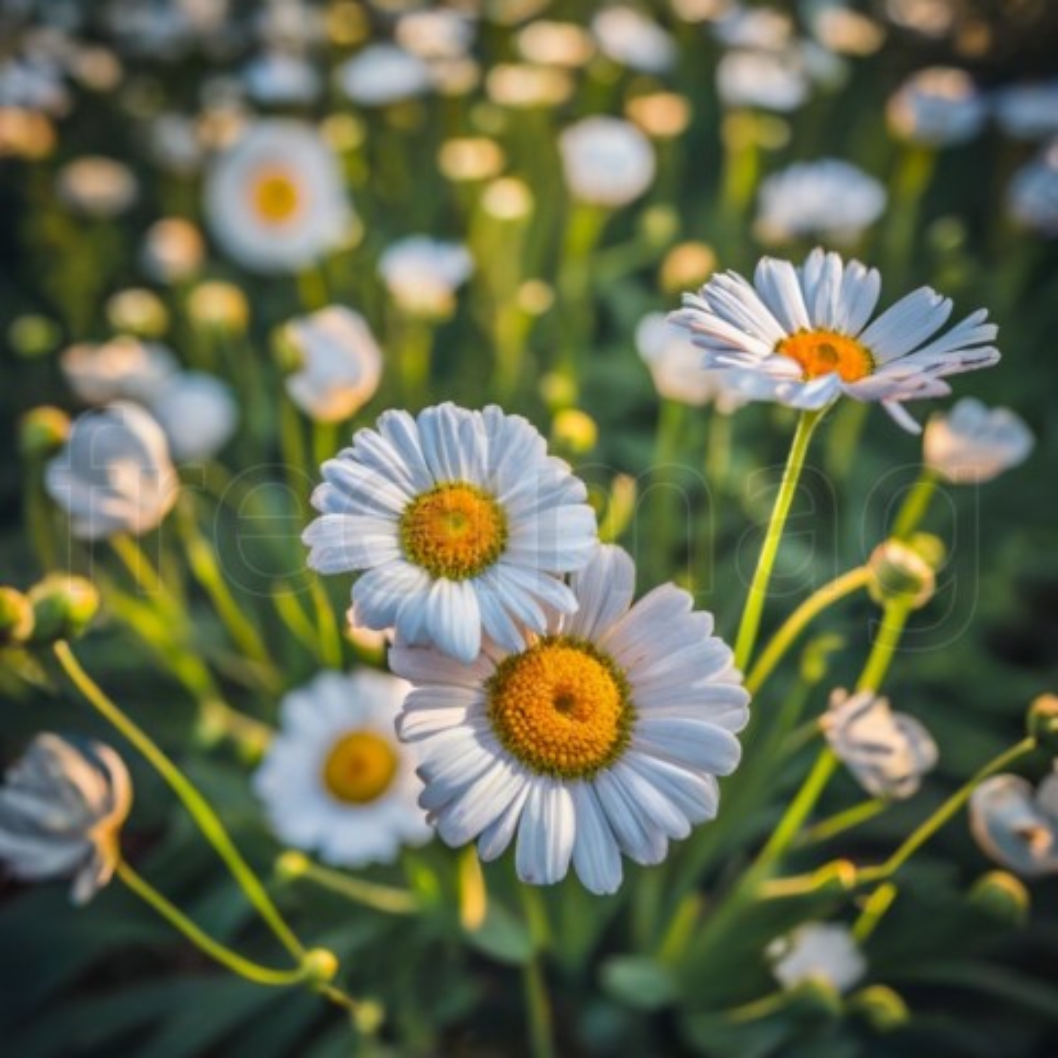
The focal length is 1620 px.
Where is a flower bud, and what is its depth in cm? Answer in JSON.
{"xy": [900, 576], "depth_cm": 22.3}
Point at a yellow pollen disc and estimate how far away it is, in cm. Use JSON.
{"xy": [560, 708], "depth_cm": 19.0}
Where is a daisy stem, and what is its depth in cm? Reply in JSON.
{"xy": [184, 796], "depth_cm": 22.8}
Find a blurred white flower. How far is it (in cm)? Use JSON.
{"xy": [342, 772], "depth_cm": 26.9}
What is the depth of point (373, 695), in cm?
27.2
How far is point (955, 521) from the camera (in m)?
0.336
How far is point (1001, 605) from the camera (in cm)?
33.9
